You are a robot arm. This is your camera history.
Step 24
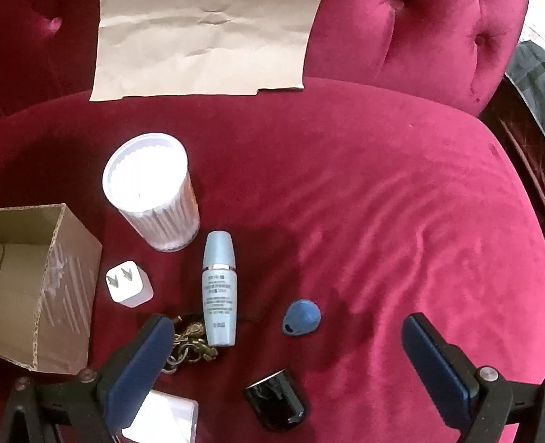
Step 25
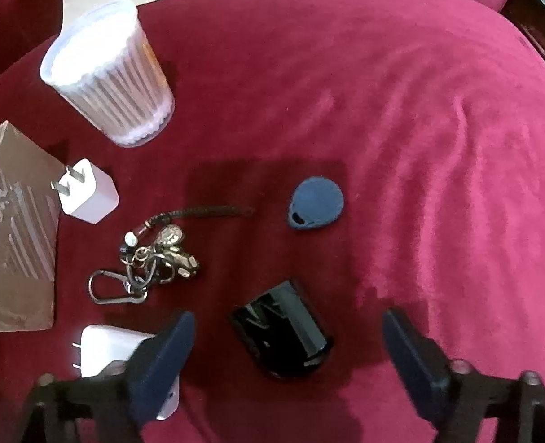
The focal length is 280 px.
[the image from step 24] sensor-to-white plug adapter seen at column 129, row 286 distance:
7in
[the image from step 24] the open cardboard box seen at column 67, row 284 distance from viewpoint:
6in
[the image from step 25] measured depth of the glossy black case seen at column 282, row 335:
4in
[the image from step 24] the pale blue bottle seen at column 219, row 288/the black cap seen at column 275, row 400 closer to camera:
The black cap
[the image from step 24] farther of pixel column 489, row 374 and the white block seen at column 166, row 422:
The white block seen at column 166, row 422
